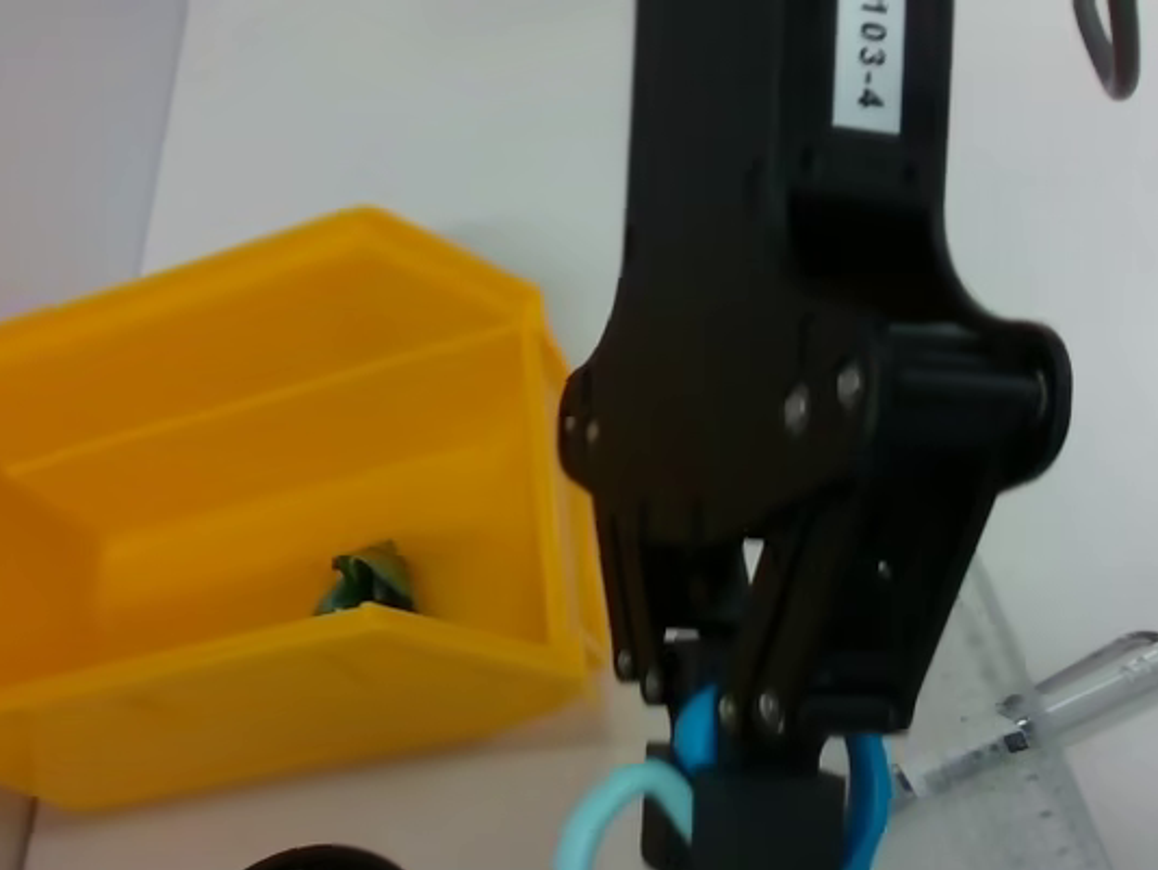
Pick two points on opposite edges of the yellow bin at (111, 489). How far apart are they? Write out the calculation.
Real span ≈ 16.6 cm
Opposite edges: (136, 285), (225, 783)
Span in pixels = √((225 - 136)² + (783 - 285)²) = 506 px
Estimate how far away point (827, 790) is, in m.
0.202
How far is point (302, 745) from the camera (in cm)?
41.7
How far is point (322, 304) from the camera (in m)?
0.415
